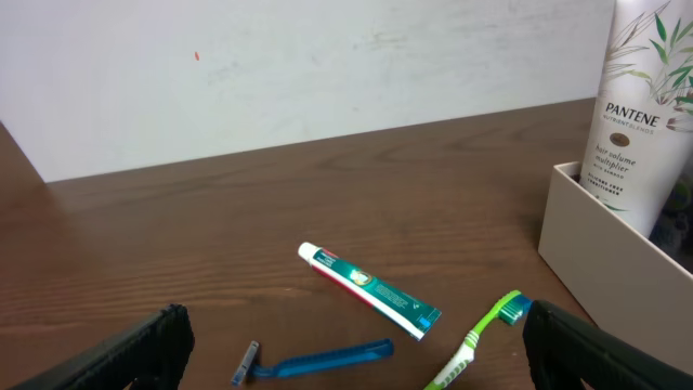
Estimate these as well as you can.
Q1. An arm moving in from the image's right side grabs the first object it reaches horizontally. Which is it, the white Pantene bottle at (641,134) or the toothpaste tube?
A1. The white Pantene bottle

Q2. A tray lid slides in from the camera's right side. Which is hidden last: the white Pantene bottle at (641,134) or the toothpaste tube?
A2. The toothpaste tube

